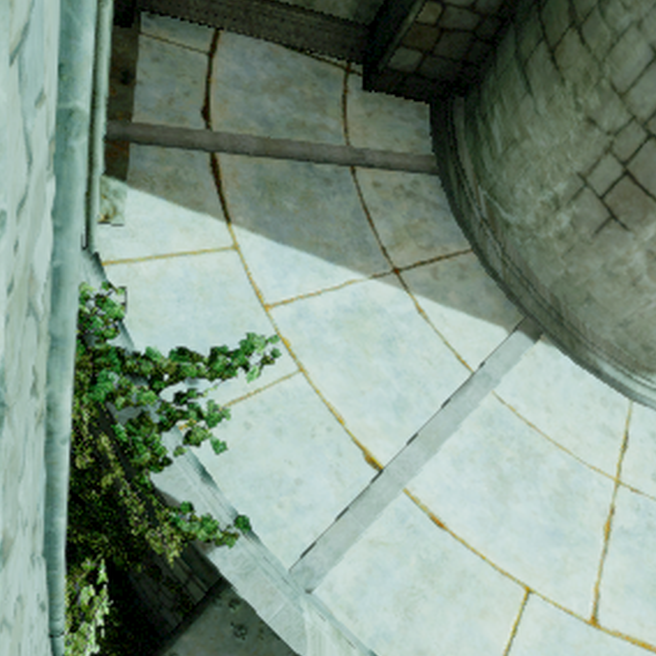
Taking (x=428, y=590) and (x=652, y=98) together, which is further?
(x=652, y=98)

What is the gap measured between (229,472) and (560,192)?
4001 mm

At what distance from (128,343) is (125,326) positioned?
18 cm

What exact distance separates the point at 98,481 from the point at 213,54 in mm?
4511

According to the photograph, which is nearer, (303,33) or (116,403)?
(116,403)

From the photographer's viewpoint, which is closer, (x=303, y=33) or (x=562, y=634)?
(x=562, y=634)

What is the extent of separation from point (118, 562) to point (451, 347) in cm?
367

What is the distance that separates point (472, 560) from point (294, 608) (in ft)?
5.47

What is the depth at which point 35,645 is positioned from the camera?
276 centimetres

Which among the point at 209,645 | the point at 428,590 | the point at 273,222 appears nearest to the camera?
the point at 209,645

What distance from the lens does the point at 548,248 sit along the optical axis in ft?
24.2

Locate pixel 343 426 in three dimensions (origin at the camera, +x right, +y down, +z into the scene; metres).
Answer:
(0.13, 0.87, 6.23)

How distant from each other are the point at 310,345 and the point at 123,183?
2.20m

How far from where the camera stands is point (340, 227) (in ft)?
24.2

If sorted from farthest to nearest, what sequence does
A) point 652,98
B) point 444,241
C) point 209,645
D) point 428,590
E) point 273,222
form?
1. point 444,241
2. point 273,222
3. point 652,98
4. point 428,590
5. point 209,645

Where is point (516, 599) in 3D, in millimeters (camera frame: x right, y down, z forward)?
(1568, 2271, 5870)

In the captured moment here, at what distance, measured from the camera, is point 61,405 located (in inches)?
90.1

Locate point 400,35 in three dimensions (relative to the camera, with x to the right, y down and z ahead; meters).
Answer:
(0.75, -2.88, 7.91)

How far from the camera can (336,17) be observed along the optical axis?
860 cm

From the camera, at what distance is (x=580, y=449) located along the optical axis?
6884mm

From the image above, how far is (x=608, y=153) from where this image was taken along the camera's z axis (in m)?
6.55

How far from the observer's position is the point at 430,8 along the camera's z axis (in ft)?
25.4

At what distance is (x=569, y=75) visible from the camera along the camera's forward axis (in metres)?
6.74
